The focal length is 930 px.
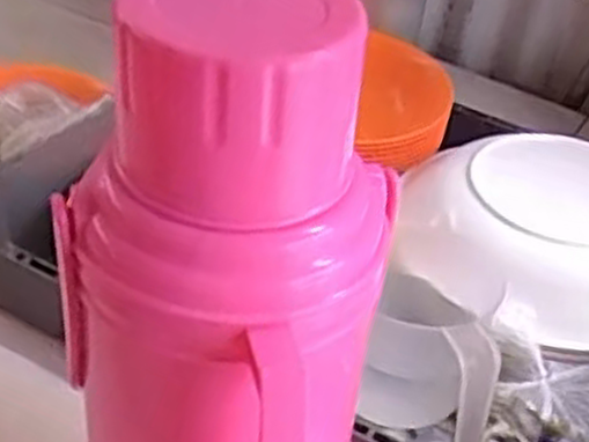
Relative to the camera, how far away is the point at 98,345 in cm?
44.5

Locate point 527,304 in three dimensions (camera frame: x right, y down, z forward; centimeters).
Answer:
(17.9, 6.5, 70.4)

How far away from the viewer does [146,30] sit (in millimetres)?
360

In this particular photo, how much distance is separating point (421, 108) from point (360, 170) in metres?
0.476

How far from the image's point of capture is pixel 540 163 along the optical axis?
0.806 meters

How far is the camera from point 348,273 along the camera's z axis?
0.424 metres

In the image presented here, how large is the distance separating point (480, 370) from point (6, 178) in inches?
15.47

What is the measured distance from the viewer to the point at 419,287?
0.738 m

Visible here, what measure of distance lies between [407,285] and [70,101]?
1.286ft

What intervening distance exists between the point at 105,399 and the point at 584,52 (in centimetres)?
78.8

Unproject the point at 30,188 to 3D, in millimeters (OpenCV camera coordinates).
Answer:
(-201, -24, 731)

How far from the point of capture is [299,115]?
36.6 cm

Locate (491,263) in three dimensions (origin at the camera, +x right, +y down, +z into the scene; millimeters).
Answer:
(158, 34, 738)

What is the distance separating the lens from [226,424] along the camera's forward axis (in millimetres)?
421

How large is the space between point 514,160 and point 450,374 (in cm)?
25.1

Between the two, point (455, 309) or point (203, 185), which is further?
point (455, 309)

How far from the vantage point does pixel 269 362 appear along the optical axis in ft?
1.281

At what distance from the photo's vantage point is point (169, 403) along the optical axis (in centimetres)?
43.8

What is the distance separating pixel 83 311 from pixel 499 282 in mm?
391
